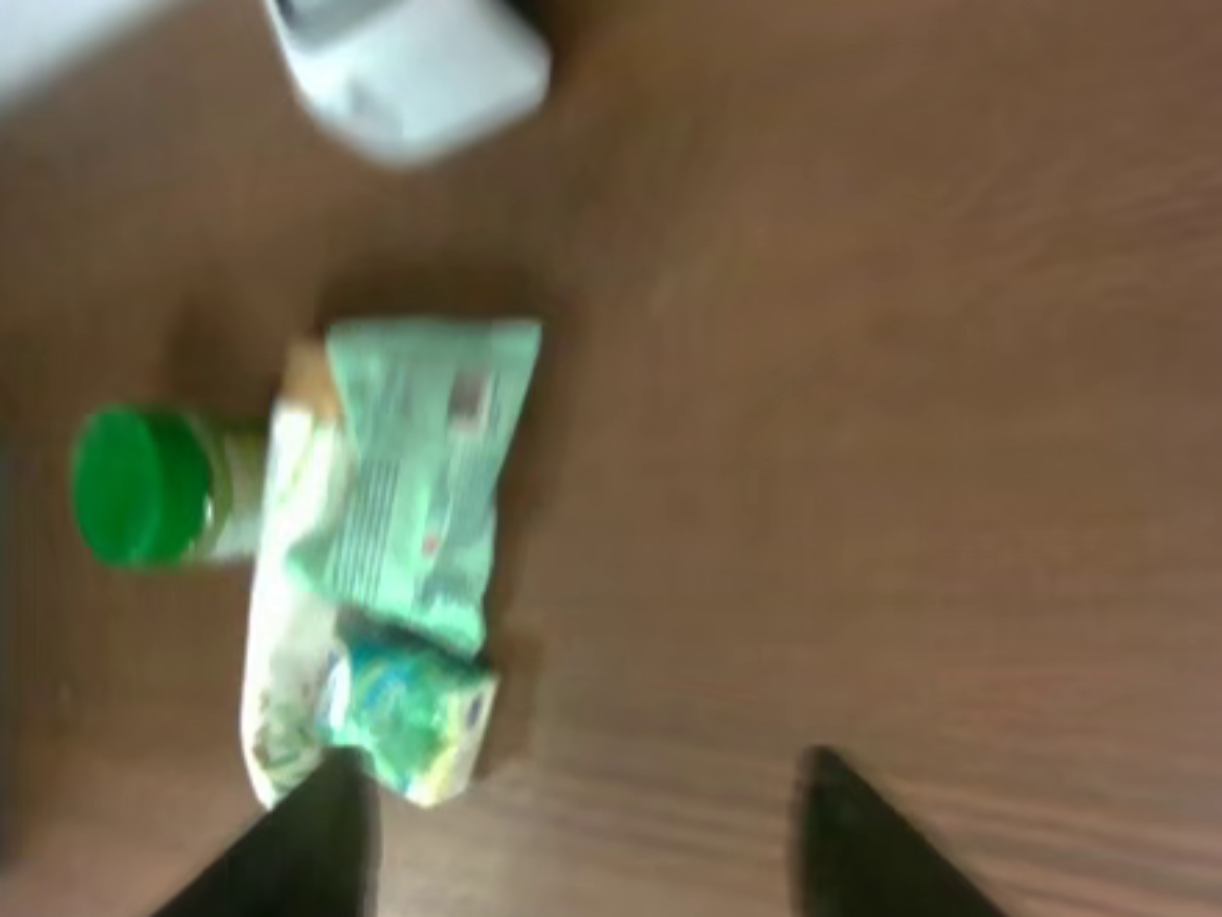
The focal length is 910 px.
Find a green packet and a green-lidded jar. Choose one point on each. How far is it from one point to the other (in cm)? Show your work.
Green packet: at (429, 373), depth ≈ 33.1 cm
Green-lidded jar: at (170, 471), depth ≈ 35.9 cm
Offset across the image ≈ 11.4 cm
Depth offset = 35.9 − 33.1 = 2.8 cm
Straight-line distance = √(offset across the image² + depth offset²) = √(11.4² + 2.8²) = 11.7 cm
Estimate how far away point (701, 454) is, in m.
0.315
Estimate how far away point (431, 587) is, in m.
0.345
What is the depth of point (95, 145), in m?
0.537
